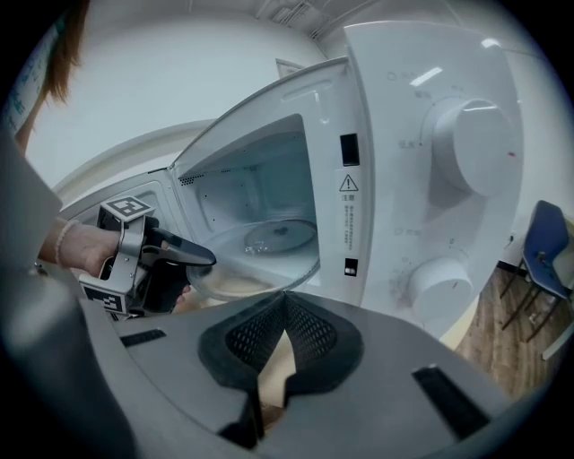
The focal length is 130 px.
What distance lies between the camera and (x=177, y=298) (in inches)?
5.81

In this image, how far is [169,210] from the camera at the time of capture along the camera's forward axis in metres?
0.228

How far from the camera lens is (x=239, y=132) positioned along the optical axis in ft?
0.399

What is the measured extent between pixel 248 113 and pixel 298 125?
5.0cm

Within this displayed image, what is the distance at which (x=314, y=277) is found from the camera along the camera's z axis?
17.6 cm

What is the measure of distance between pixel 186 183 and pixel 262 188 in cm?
25.0

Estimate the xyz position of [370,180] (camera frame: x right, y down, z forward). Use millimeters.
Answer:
(59, -32, 85)

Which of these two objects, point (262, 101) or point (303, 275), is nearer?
point (262, 101)

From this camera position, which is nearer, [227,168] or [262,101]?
[262,101]

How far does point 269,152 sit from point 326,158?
0.949ft

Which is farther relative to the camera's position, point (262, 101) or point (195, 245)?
point (195, 245)

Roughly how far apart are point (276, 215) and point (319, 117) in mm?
383

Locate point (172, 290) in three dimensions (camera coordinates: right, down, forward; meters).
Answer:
(-0.167, 0.094, 0.150)

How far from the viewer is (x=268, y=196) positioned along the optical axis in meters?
0.467

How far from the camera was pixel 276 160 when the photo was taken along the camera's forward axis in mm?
389

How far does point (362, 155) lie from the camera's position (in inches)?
3.22

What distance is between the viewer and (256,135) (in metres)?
0.126

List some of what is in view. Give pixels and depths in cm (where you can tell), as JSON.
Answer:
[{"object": "plate", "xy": [261, 255], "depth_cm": 24.0}, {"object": "control panel", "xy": [448, 161]}]
